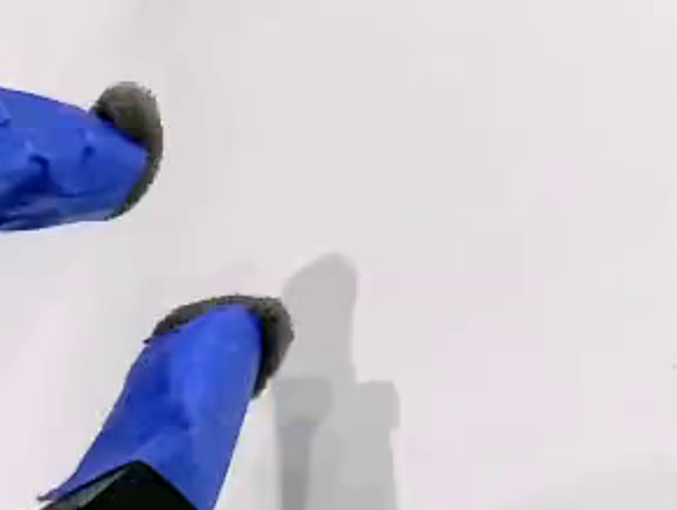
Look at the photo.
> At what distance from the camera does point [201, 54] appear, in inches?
about 9.4 in
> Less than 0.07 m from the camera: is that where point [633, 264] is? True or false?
false
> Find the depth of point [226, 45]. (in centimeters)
about 23.4 cm
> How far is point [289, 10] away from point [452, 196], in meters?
about 0.067 m
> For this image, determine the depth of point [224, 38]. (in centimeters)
about 23.5 cm
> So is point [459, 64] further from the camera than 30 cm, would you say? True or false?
false
